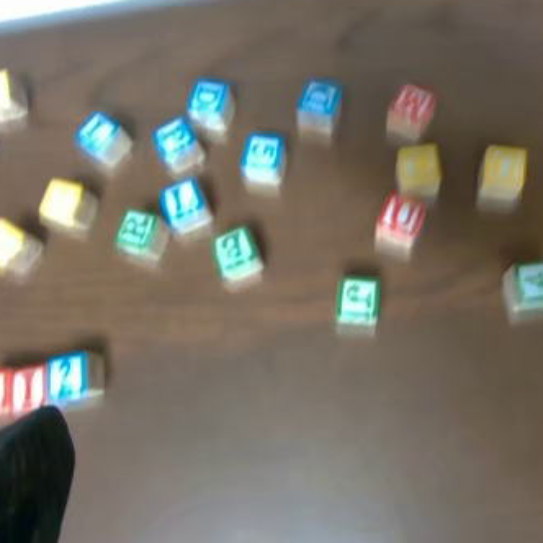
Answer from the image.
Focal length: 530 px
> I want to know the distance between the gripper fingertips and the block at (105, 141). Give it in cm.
41.5 cm
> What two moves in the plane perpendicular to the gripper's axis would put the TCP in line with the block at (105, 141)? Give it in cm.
left 18.7 cm, down 3.4 cm
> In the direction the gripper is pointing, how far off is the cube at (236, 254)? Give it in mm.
294 mm
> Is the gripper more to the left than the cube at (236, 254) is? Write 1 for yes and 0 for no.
0
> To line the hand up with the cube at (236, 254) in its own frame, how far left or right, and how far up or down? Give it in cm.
left 6.9 cm, down 10.4 cm
